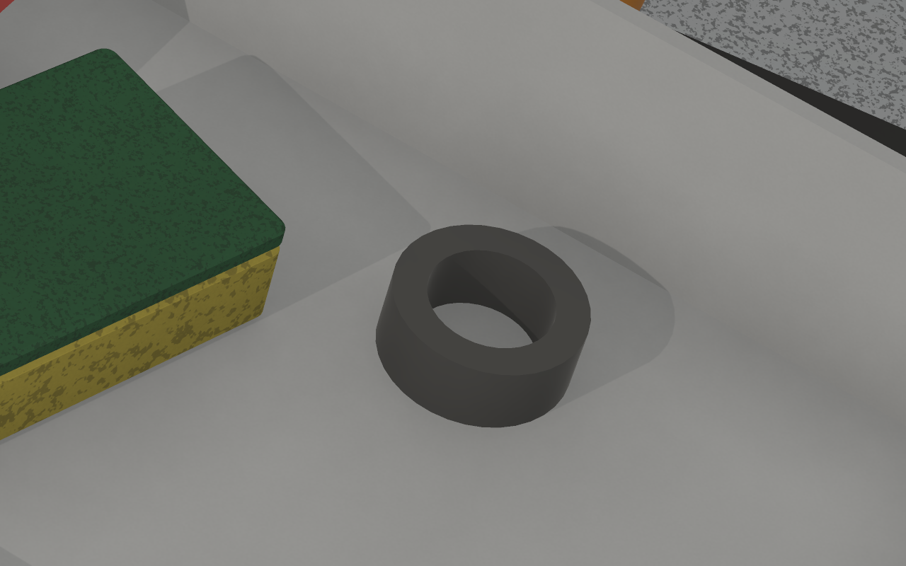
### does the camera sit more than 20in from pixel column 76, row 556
Yes.

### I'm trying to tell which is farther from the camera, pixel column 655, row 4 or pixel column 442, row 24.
Pixel column 655, row 4.

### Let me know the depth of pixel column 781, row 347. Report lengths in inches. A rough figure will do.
36in.

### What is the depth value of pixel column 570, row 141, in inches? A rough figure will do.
36in.

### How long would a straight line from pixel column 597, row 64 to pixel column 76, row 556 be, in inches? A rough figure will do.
7in.

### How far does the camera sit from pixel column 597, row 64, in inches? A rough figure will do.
35in.

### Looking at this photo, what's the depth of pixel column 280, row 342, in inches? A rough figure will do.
34in.

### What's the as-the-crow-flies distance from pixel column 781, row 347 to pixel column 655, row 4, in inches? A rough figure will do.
48in.

